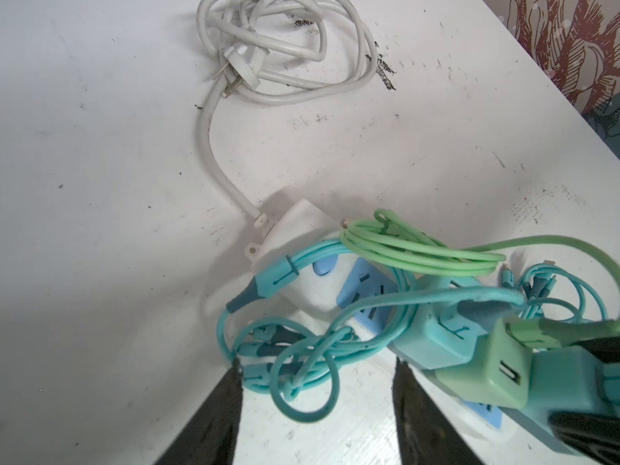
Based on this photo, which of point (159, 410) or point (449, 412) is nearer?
point (159, 410)

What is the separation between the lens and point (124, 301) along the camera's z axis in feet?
0.510

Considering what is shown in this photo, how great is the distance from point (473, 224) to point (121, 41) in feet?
1.075

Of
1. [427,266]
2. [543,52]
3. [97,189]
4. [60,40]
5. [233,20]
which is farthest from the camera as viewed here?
[543,52]

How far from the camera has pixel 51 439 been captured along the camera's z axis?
13.1 cm

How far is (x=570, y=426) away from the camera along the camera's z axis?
11.2 centimetres

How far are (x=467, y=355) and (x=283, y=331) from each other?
0.301 ft

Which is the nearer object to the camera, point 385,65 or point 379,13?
point 385,65

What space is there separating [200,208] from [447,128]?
0.844ft

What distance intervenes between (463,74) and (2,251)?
1.446 ft

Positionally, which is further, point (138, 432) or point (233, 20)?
point (233, 20)

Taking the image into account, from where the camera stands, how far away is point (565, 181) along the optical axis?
0.315 m

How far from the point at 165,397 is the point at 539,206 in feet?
1.215

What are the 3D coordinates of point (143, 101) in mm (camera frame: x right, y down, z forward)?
(-120, -89, 196)

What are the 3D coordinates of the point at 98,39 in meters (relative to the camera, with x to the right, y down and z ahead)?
(-0.158, -0.135, 0.201)

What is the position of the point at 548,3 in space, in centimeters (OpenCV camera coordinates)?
(37.2, -33.3, 40.1)

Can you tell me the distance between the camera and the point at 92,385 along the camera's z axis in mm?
141

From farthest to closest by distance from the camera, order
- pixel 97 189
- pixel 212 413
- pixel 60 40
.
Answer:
pixel 60 40 > pixel 97 189 > pixel 212 413

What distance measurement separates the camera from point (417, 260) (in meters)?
0.122

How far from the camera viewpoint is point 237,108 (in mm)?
216

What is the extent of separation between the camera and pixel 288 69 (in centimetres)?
24.5

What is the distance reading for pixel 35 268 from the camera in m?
0.149

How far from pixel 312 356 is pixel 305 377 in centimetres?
1.5
